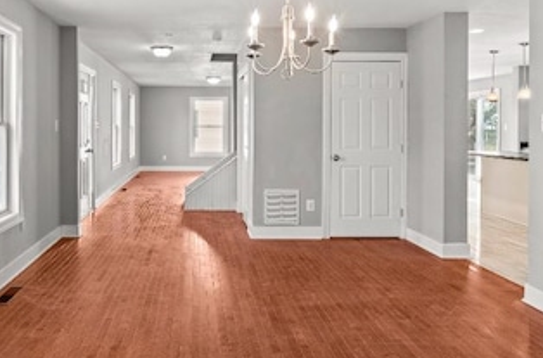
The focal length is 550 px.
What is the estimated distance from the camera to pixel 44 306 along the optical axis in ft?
11.9

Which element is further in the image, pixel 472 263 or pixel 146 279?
pixel 472 263

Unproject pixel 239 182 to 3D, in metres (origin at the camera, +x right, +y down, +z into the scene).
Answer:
(-0.49, 0.04, 7.93)

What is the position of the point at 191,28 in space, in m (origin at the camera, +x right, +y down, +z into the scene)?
(-0.90, -1.67, 5.88)

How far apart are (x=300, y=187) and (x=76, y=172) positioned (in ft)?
8.13

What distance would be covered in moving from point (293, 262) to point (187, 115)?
936cm

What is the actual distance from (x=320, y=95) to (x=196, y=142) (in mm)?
8463

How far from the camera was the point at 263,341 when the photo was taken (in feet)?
10.6

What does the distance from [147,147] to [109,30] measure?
8.03 meters

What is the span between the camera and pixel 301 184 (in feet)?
20.2

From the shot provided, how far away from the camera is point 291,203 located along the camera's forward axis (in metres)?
6.17

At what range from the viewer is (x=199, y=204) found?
26.5 ft

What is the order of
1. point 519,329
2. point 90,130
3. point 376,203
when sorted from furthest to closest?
point 90,130 > point 376,203 > point 519,329

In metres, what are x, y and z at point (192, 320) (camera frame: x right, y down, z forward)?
(-0.51, 0.89, 3.51)

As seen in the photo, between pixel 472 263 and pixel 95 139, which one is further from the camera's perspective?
pixel 95 139

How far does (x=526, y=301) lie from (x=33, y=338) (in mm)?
3354

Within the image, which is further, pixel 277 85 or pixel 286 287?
pixel 277 85

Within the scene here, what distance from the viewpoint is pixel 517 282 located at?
15.7 feet

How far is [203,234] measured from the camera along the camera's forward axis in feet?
20.9

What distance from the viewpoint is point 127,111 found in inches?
457

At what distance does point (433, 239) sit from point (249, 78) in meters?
2.54

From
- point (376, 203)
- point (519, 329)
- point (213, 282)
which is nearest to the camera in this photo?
point (519, 329)

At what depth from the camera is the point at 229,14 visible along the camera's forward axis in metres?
5.20
